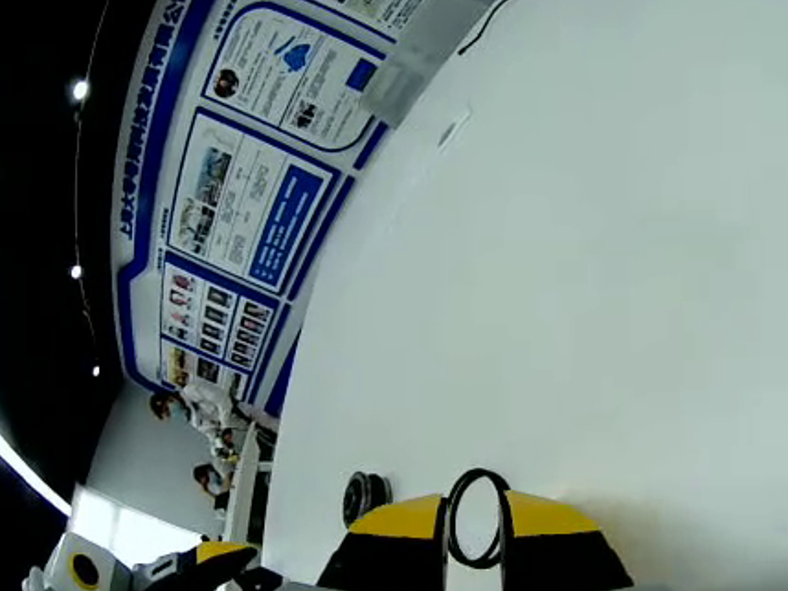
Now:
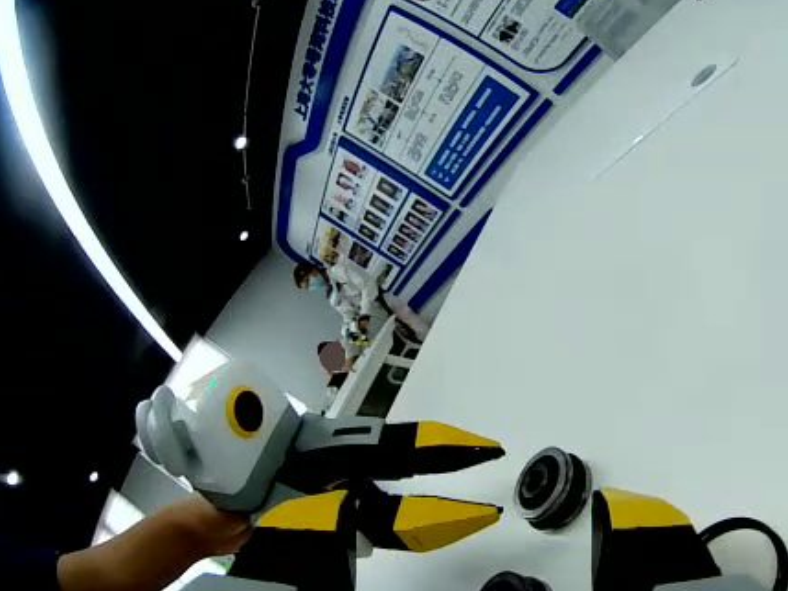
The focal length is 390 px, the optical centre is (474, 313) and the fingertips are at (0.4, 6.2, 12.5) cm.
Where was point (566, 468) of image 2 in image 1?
[366, 485]
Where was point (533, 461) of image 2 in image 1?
[347, 487]
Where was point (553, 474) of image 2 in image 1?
[359, 490]
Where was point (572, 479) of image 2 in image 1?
[372, 490]
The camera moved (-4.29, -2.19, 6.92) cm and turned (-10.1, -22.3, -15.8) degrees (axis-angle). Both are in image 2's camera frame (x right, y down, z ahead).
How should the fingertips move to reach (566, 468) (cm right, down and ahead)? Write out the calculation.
Same point in image 1: (366, 485)
Lens distortion: large, but it has little effect on this depth
Corrected for the turn = (366, 485) rotated by (10.1, 22.3, 15.8) degrees = (491, 390)
Shift in y = 390 − 468 = -78 px
Pixels from centre = 390 − 313 = 77 px
Depth = (focal length × move down − pixels from centre × move ahead) ÷ shift = (390 × (-2.19) − 77 × 6.92) ÷ (-78) = (-854.1 − 532.84) ÷ (-78) = -1386.94 ÷ (-78) = 17.8 cm
Right of the camera ≈ 4.6 cm
Down from the camera ≈ 7.7 cm
Offset = (right, down, depth) − fingertips = (4.6, 7.7, 17.8) − (0.4, 6.2, 12.5) = (4.2, 1.5, 5.3) cm
Between the fingers? no
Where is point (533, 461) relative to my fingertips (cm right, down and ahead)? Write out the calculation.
Same point in image 1: (347, 487)
Lens distortion: too large to triangulate
Depth by eye ≈ 20.0 cm
Right of the camera ≈ 3.2 cm
Down from the camera ≈ 8.1 cm
Offset = (right, down, depth) − fingertips = (3.2, 8.1, 20.0) − (0.4, 6.2, 12.5) = (2.8, 1.9, 7.5) cm
Between the fingers? no
